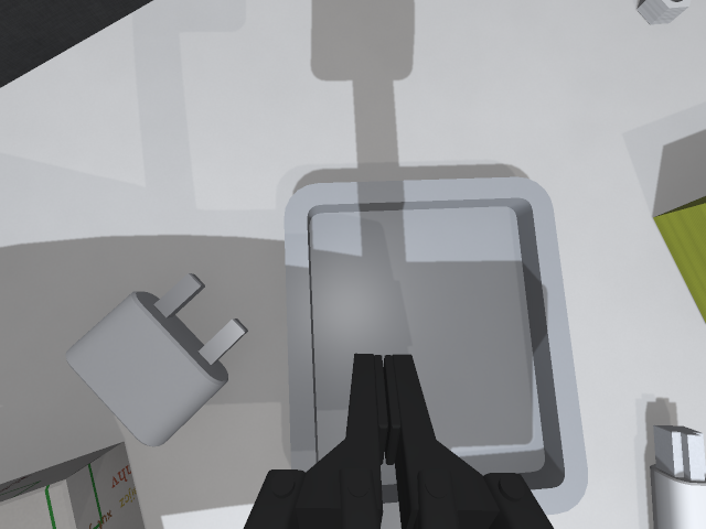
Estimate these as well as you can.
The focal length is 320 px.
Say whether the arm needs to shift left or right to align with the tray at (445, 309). Right.
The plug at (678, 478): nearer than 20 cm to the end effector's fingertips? Yes.
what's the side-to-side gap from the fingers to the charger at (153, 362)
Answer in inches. Left by 2.8 in.
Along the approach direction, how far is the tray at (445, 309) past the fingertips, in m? 0.026 m.
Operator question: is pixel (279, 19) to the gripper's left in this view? Yes.
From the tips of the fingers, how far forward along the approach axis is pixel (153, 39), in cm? 9.4 cm.
